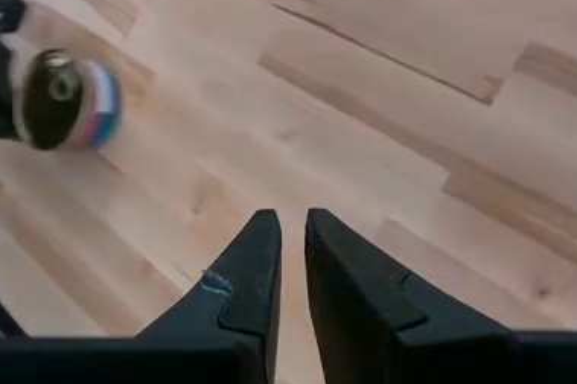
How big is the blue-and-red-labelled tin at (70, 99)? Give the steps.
Physical size ≈ 8.4 cm
Opposite edges: (15, 99), (121, 99)
Size in pixels = 121 - 15 = 106 px
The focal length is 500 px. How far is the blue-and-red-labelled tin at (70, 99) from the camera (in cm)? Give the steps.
Depth = focal length · physical size / size in pixels = 500 · 8.4 / 106 = 39.6 cm
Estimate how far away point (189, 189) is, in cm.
38.6
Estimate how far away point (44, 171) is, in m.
0.464
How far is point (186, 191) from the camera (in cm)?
38.8
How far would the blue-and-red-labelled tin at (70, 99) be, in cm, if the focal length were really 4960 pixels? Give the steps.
Depth = focal length · physical size / size in pixels = 4960 · 8.4 / 106 = 393.1 cm
